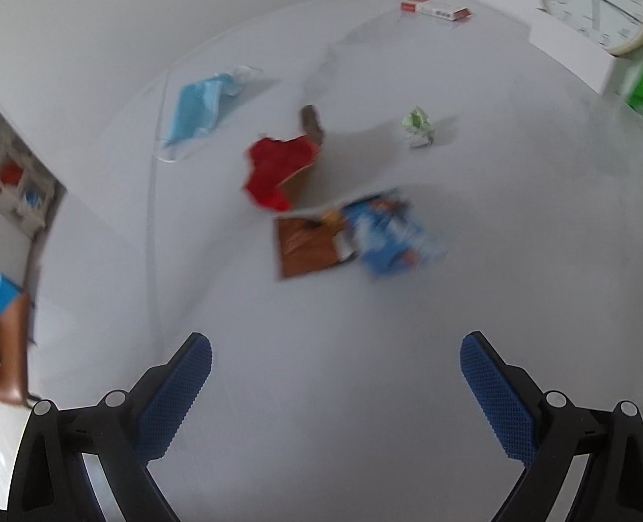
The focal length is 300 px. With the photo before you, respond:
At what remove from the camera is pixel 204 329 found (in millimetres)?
225

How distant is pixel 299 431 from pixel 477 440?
11.8 cm

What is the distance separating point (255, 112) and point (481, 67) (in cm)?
32.9

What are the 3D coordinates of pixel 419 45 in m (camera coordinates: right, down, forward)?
(0.153, -0.344, 0.374)

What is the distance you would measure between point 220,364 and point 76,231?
1.026 ft

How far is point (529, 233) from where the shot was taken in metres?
0.21

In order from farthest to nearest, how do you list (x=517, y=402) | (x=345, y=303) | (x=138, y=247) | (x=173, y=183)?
(x=173, y=183), (x=138, y=247), (x=345, y=303), (x=517, y=402)

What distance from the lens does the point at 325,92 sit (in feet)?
1.11

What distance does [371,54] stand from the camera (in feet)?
1.22

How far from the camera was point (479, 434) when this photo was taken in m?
0.15

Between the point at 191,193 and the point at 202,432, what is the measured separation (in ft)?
0.76

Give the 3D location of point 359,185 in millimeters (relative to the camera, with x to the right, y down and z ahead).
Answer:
(33, -66, 259)

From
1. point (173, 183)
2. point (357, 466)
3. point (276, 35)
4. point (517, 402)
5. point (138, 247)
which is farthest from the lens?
point (276, 35)

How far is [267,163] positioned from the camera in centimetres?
23.3

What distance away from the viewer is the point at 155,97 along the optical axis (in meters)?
0.45

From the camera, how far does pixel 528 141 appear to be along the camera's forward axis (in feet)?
0.83

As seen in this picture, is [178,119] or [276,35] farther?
[276,35]

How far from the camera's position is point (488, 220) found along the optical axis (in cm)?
22.2

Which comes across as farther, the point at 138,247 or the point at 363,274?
the point at 138,247

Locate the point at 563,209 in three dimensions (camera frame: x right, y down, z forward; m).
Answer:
(0.223, -0.046, 0.211)

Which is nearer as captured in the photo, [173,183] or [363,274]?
[363,274]

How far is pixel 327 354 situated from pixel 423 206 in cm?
14.0

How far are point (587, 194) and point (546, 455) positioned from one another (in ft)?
0.98
